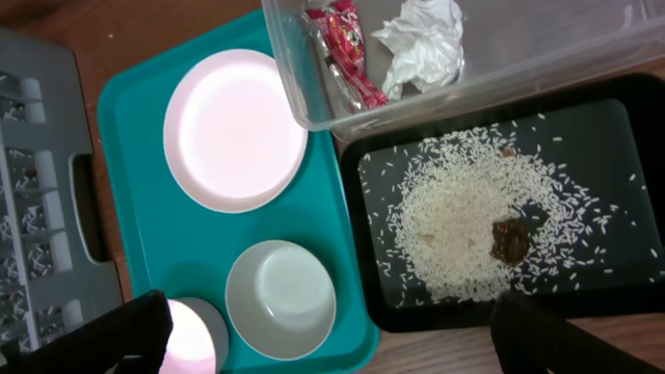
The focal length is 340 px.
1. Need to align with the black tray near (634, 92): what's my horizontal and vertical correction? A rough figure will do.
right 253 millimetres; up 26 millimetres
2. I need to point straight at the red wrapper. How much left/right, how much up/down? A rough figure will do.
right 5 millimetres; up 85 millimetres
